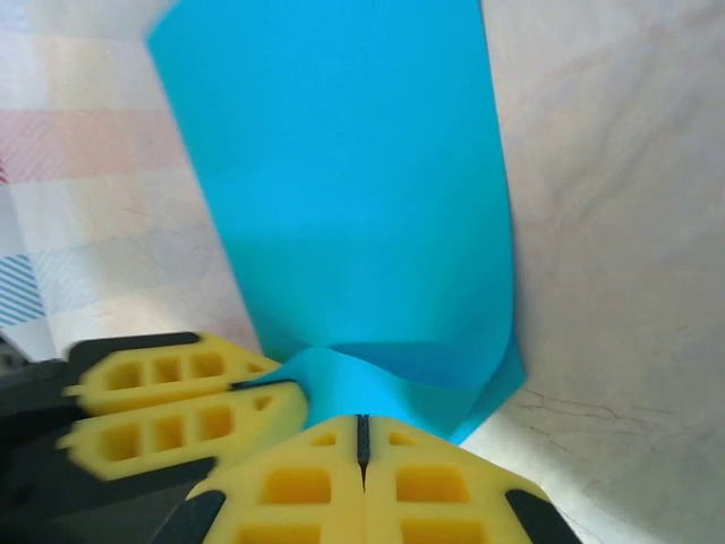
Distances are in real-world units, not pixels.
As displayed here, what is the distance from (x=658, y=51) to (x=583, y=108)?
11 millimetres

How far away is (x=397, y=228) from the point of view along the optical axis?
0.337 feet

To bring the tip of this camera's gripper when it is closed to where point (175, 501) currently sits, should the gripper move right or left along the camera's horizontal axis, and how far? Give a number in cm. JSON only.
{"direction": "left", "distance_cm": 4.7}

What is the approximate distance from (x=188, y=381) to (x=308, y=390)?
0.04 meters

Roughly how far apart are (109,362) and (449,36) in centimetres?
12.8

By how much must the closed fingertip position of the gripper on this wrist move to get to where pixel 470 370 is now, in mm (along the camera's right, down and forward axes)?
(23, -14, 5)

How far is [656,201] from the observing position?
0.07 metres

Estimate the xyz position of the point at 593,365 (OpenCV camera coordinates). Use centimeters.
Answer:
(4.2, 1.6, 7.8)

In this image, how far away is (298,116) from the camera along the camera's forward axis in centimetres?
11.8

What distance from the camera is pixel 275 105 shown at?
12.3 cm

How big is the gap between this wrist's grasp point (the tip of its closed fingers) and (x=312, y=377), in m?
0.05

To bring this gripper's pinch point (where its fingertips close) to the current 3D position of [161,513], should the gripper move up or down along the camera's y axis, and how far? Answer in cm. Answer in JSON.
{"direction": "down", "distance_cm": 2.5}

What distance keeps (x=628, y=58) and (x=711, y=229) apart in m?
0.03

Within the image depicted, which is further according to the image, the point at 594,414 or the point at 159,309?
the point at 159,309

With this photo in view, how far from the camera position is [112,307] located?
30.1 cm

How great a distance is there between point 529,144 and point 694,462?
58 millimetres

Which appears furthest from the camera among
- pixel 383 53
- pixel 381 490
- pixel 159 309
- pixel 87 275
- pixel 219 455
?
pixel 87 275

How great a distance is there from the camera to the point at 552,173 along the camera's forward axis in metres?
0.08

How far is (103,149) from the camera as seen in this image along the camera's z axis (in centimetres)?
23.6

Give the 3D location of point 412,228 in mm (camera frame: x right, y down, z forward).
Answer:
(12, -10, 100)

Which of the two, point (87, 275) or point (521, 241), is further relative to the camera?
point (87, 275)

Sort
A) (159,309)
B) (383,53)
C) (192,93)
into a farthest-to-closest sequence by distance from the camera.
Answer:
(159,309), (192,93), (383,53)

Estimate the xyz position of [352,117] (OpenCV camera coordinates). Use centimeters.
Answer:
(-0.1, -3.7, 10.4)

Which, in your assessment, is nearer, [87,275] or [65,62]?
[65,62]

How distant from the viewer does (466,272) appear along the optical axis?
0.09 m

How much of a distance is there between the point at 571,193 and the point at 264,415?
3.89 inches

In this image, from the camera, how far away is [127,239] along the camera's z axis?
24.4 cm
